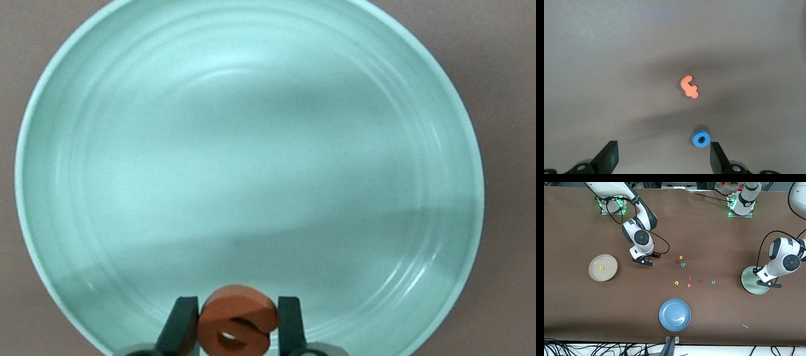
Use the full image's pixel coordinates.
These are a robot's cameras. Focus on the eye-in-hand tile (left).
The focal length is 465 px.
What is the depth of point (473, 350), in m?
0.230
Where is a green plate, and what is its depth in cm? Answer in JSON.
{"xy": [240, 145], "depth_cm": 20.8}
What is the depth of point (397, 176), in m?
0.203
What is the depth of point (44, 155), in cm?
20.2
